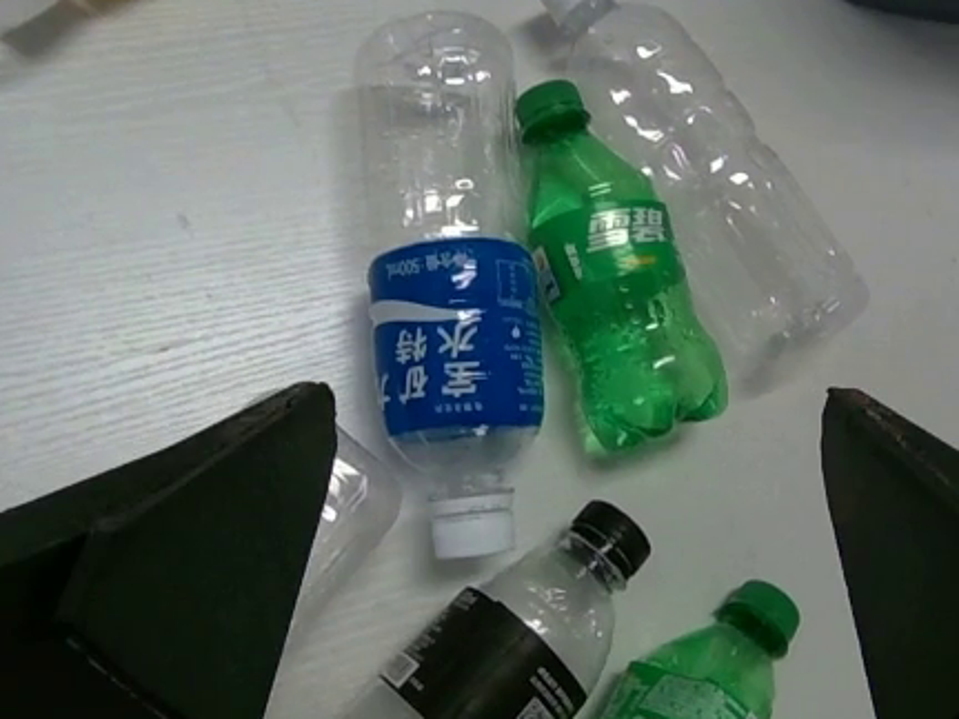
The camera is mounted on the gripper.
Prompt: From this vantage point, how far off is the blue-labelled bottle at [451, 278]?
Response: 12.3 inches

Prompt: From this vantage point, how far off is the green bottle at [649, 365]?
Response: 13.9 inches

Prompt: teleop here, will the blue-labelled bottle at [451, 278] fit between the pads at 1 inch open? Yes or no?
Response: no

